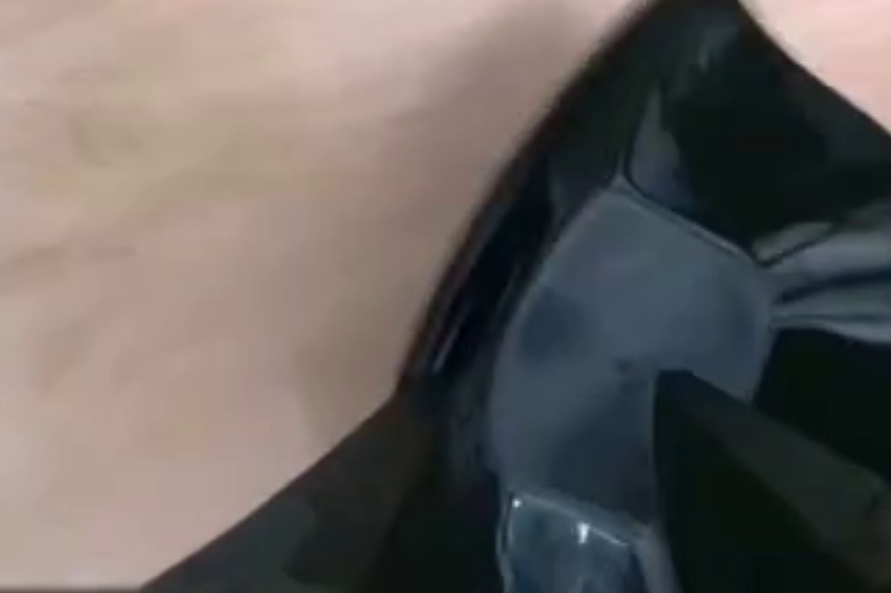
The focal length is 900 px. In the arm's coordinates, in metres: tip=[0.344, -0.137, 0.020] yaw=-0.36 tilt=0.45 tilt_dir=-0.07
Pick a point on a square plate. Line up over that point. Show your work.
Square plate: at (694, 282)
Where the gripper would land: (560, 419)
Error right in the picture ≈ 0.013 m
Error up in the picture ≈ 0.018 m
Picture right, in the arm's axes = (cos(yaw), sin(yaw)) = (cos(-0.36), sin(-0.36)) = (0.936, -0.352)
Picture up, in the arm's axes = (-sin(yaw), cos(yaw)) = (0.352, 0.936)
Move = error right * picture right + error up * picture up = 0.013 * (0.936, -0.352) + 0.018 * (0.352, 0.936) = (0.019, 0.012) m
Target = tip + move = (0.344, -0.137) + (0.019, 0.012) = (0.363, -0.125) m
Length of the move = sqrt(0.019^2 + 0.012^2) = 0.022 m
Lined up before the move (within 0.02 m)? 0.022 >= 0.02, so no
